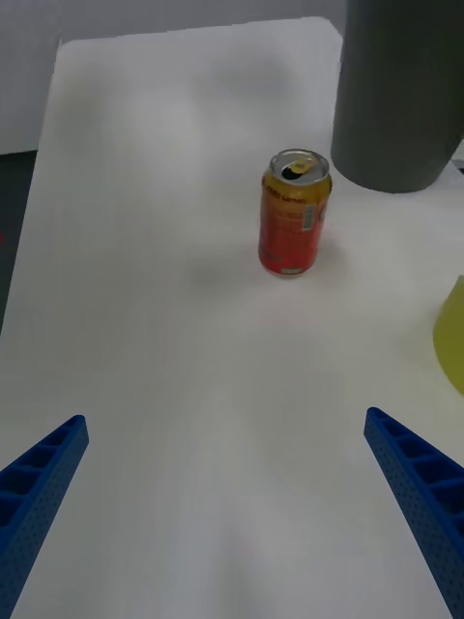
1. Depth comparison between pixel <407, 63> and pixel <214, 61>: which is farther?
pixel <214, 61>
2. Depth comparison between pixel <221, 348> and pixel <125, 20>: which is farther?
pixel <125, 20>
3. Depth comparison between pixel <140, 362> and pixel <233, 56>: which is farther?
pixel <233, 56>
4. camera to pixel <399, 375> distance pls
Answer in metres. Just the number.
0.36
